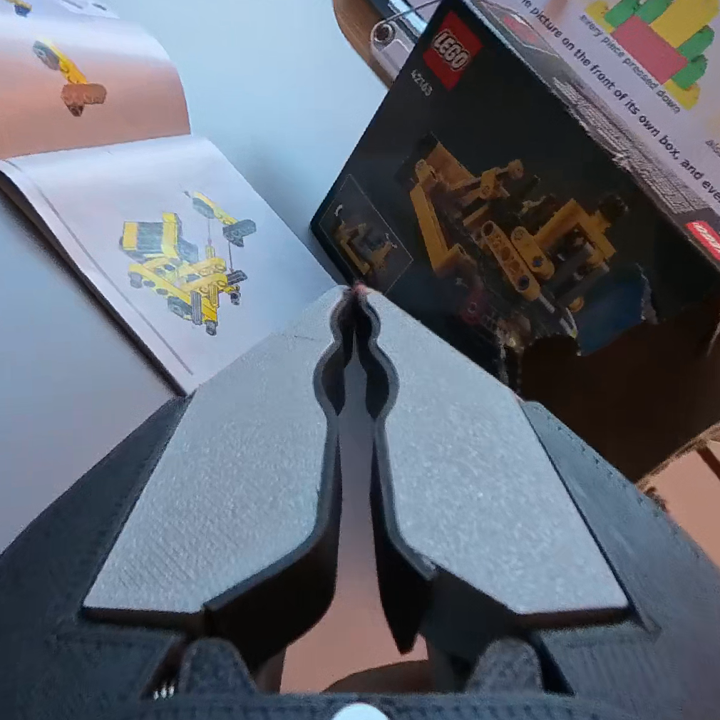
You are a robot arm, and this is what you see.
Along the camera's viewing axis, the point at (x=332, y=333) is 4.5 inches out.
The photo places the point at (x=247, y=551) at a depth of 2.8 inches.
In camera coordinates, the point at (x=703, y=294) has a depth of 6.6 inches.
